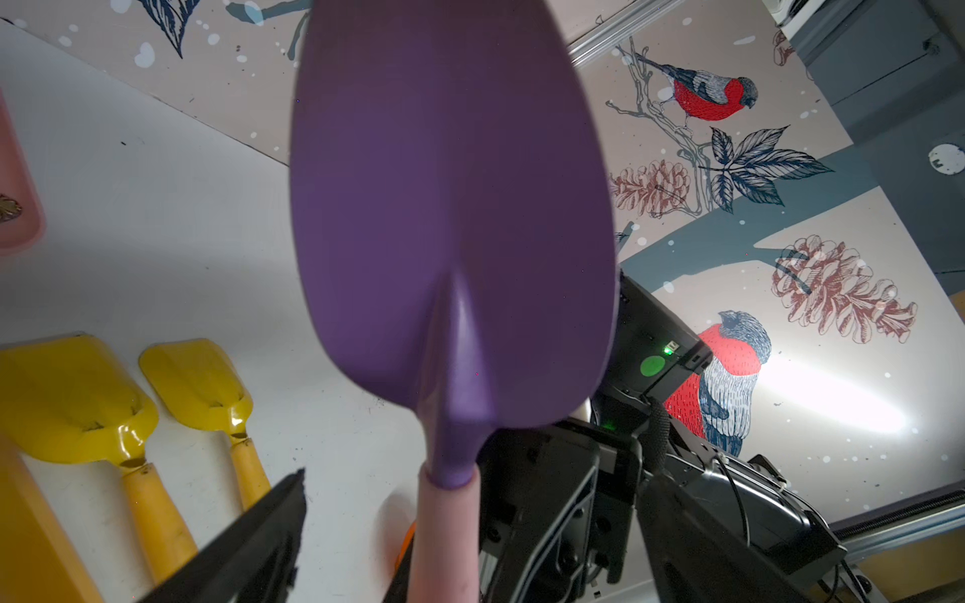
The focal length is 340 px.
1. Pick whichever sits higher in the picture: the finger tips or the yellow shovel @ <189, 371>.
the yellow shovel @ <189, 371>
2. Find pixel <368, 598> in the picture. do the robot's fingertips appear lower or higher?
higher
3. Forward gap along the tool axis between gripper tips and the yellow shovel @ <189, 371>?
16.8 cm
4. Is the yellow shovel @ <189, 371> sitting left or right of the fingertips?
left
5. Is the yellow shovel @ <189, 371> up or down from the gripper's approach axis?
down
